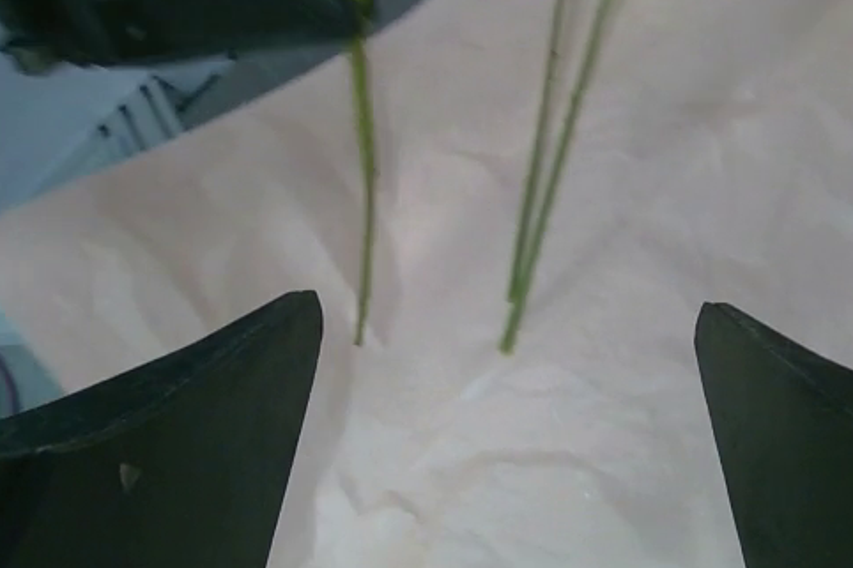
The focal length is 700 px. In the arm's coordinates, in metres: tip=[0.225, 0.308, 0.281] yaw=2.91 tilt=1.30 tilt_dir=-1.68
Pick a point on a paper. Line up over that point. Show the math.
Paper: pixel (820, 156)
Going straight down, the gripper lands at: (704, 442)
Gap right in the picture ≈ 0.083 m
Gap up in the picture ≈ 0.159 m
Picture right, in the arm's axes = (cos(yaw), sin(yaw)) = (cos(2.91), sin(2.91)) = (-0.973, 0.230)
Picture up, in the arm's axes = (-sin(yaw), cos(yaw)) = (-0.230, -0.973)
Move = gap right × picture right + gap up × picture up = 0.083 × (-0.973, 0.230) + 0.159 × (-0.230, -0.973) = (-0.117, -0.136) m
New position = tip + move = (0.225, 0.308) + (-0.117, -0.136) = (0.108, 0.172) m
Distance to move = √((-0.117)² + (-0.136)²) = 0.179 m
Lined up already (within 0.02 m)? 0.179 ≥ 0.02, so no
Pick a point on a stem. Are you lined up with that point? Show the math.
Stem: pixel (607, 0)
Going straight down, the gripper lands at: (704, 442)
Gap right in the picture ≈ -0.039 m
Gap up in the picture ≈ 0.312 m
Picture right, in the arm's axes = (cos(yaw), sin(yaw)) = (cos(2.91), sin(2.91)) = (-0.973, 0.230)
Picture up, in the arm's axes = (-sin(yaw), cos(yaw)) = (-0.230, -0.973)
Move = gap right × picture right + gap up × picture up = -0.039 × (-0.973, 0.230) + 0.312 × (-0.230, -0.973) = (-0.034, -0.313) m
New position = tip + move = (0.225, 0.308) + (-0.034, -0.313) = (0.191, -0.005) m
Distance to move = √((-0.034)² + (-0.313)²) = 0.315 m
Lined up (within 0.02 m)? 0.315 ≥ 0.02, so no
